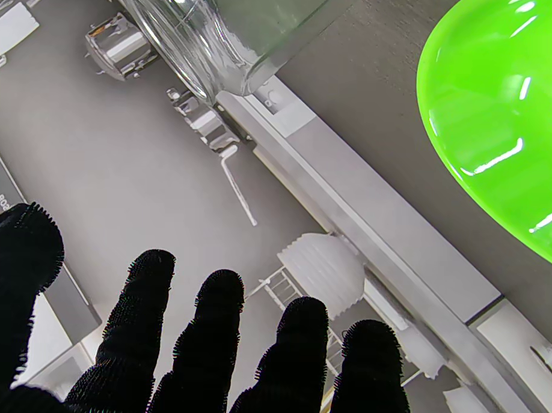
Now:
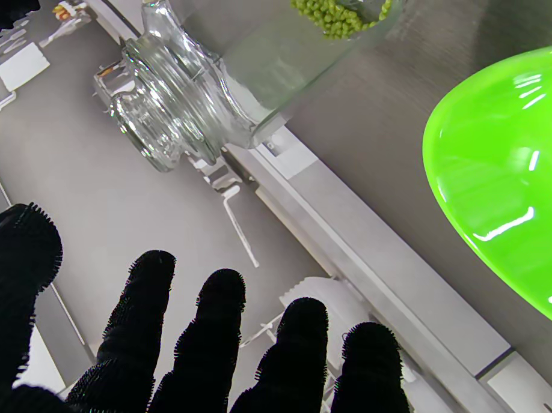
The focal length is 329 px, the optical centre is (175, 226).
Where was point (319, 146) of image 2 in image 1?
[317, 101]
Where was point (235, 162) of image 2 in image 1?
[232, 121]
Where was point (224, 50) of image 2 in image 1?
out of view
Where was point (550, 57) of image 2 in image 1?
out of view
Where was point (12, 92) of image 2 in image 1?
[2, 56]
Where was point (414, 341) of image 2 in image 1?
[407, 292]
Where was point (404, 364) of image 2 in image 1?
[397, 313]
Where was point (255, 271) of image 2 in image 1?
[253, 229]
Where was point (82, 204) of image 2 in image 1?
[79, 170]
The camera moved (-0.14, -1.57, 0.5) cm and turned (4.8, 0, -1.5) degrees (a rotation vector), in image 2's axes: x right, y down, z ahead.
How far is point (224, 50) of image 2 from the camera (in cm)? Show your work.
Match in image 1: out of view, so can't triangulate
Depth ≈ 18.4 cm
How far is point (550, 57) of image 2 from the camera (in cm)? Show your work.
Match in image 1: out of view, so can't triangulate
Depth ≈ 9.9 cm
